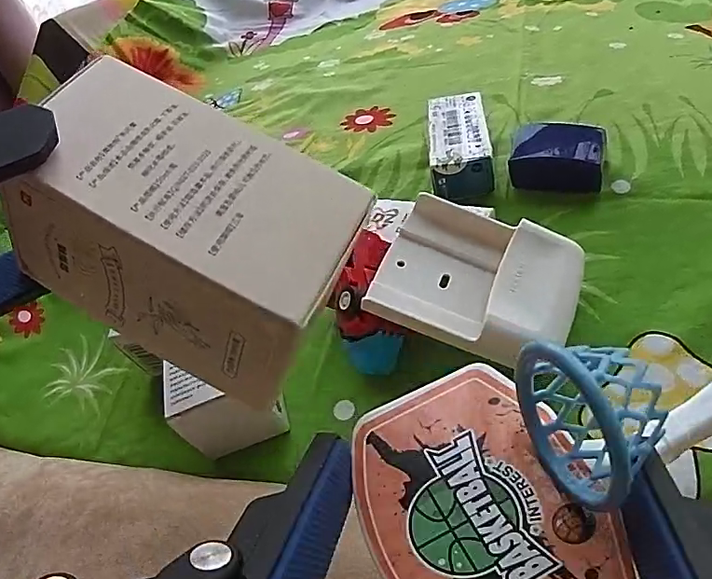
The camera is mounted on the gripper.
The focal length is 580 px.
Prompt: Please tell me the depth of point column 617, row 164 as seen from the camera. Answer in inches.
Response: 11.1

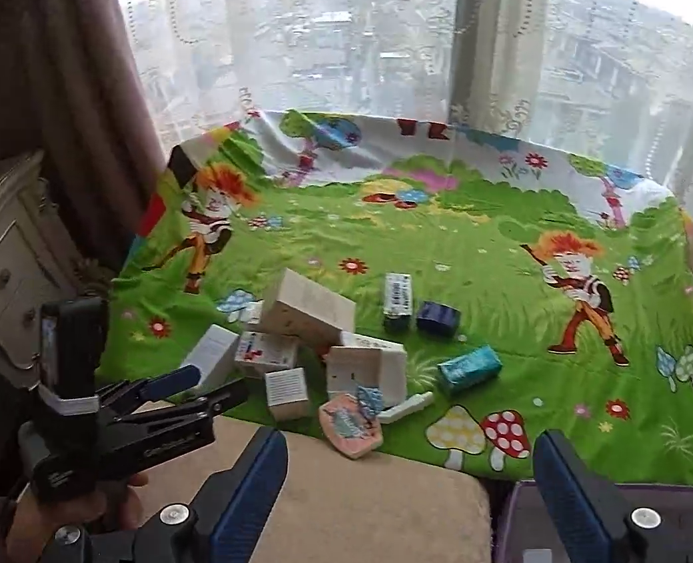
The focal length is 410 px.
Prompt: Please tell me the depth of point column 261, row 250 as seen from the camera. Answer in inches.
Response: 24.7

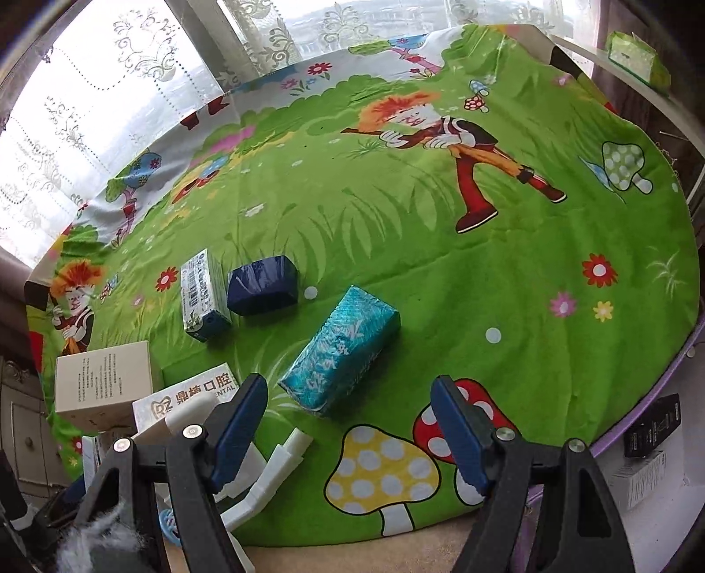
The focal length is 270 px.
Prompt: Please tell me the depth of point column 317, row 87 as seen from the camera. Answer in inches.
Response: 13.7

